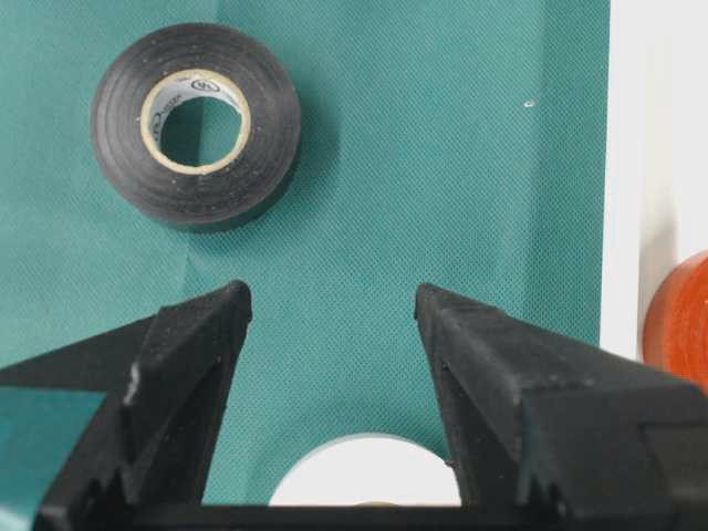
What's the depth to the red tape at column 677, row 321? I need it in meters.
It's about 0.232m away.
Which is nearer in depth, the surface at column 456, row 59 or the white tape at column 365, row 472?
The white tape at column 365, row 472 is nearer the lens.
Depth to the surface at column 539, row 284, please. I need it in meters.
That's 0.256m.
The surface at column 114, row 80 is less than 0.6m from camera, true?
yes
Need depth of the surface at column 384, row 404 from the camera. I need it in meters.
0.248m, roughly.
